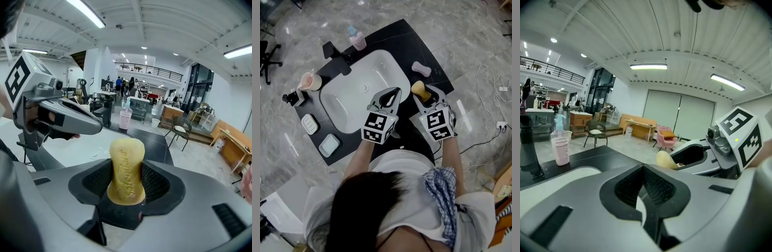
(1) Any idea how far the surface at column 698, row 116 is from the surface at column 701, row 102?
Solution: About 0.75 m
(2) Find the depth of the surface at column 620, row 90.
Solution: About 4.13 m
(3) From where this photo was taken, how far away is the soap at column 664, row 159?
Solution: About 0.14 m
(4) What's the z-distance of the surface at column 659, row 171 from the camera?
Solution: About 0.08 m
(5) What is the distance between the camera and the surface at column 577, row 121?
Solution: About 1.62 m
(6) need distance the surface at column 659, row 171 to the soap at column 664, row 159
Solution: About 0.07 m
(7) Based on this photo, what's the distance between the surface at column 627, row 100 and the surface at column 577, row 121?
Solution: About 2.90 m
